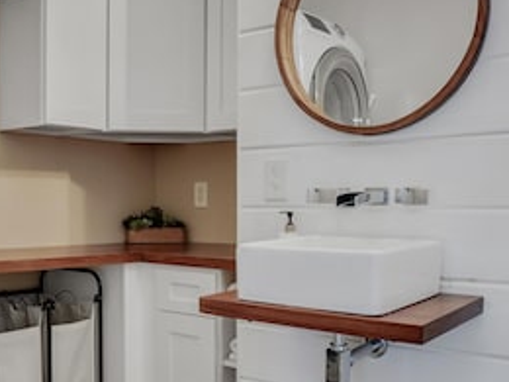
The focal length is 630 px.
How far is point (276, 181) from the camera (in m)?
2.002
